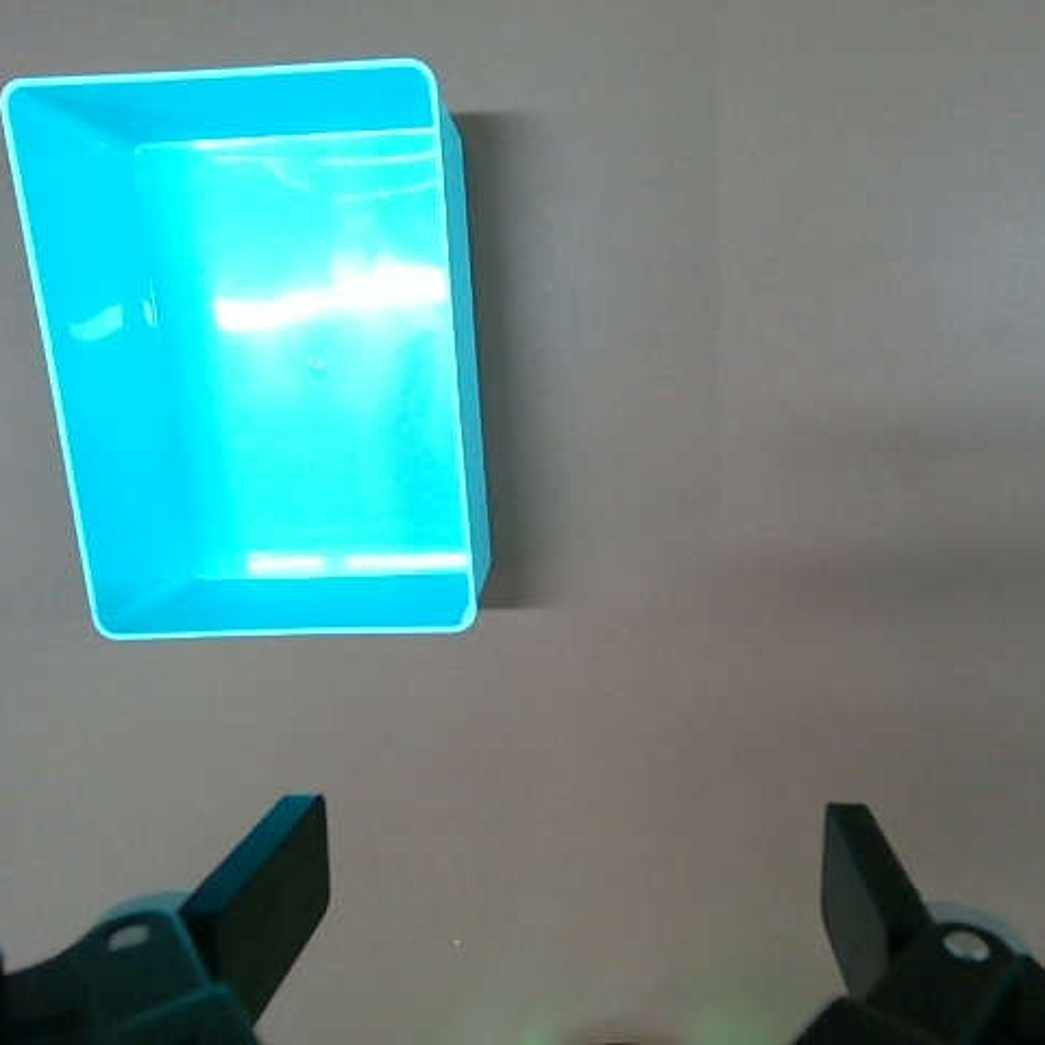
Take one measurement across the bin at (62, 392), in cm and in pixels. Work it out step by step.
Actual size ~ 32.3 cm
Edges: (228, 70), (265, 635)
Size in the image = sqrt((265 - 228)**2 + (635 - 70)**2) = 566 px
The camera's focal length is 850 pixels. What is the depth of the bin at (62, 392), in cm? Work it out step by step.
Depth = focal length * actual size / size in the image = 850 * 32.3 / 566 = 48.5 cm
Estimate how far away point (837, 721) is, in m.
0.626
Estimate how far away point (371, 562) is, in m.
0.610
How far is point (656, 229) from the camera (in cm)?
55.5
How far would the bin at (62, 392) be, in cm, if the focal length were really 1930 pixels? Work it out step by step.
Depth = focal length * actual size / size in the image = 1930 * 32.3 / 566 = 110.1 cm
